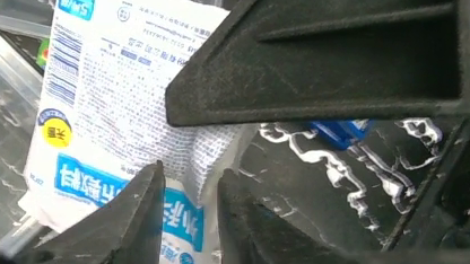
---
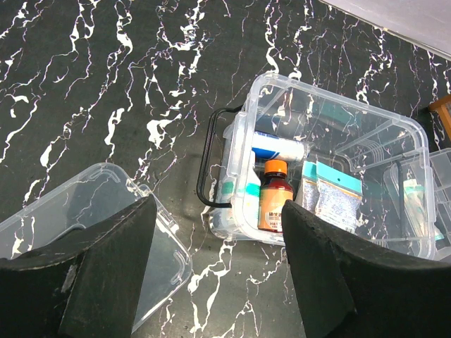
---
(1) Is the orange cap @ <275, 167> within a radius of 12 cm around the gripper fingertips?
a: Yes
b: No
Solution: b
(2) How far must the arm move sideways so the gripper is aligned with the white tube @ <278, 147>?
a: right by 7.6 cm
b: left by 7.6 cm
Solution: a
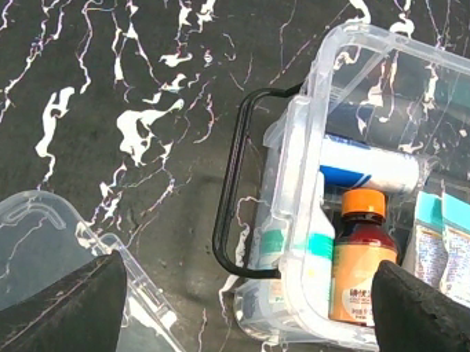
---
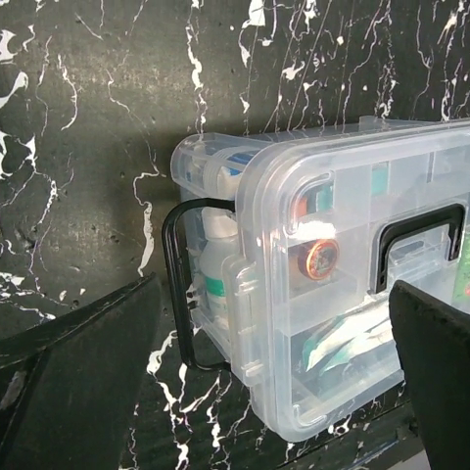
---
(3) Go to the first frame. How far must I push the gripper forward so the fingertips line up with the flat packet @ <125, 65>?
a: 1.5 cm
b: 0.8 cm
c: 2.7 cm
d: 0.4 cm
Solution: c
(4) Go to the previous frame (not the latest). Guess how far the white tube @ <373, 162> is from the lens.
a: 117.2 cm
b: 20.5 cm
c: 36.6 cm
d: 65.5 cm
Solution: c
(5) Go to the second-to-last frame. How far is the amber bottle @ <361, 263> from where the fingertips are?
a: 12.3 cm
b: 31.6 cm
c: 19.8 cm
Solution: c
